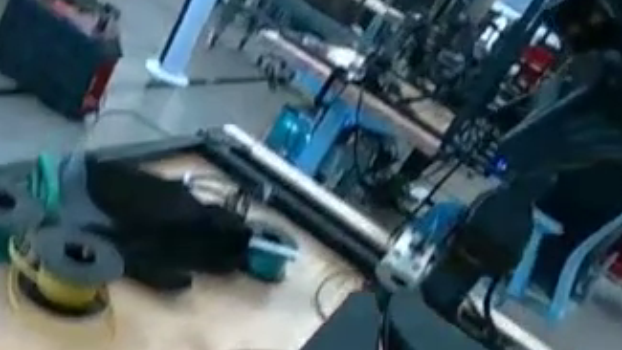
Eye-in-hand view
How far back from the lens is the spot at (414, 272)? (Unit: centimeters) 78.2
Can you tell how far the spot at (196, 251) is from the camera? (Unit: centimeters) 59.5
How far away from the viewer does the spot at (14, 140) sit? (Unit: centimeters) 275.3
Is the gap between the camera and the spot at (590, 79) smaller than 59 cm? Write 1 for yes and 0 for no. 1
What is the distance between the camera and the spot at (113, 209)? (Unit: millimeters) 560
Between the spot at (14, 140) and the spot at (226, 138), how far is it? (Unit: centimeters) 219.5
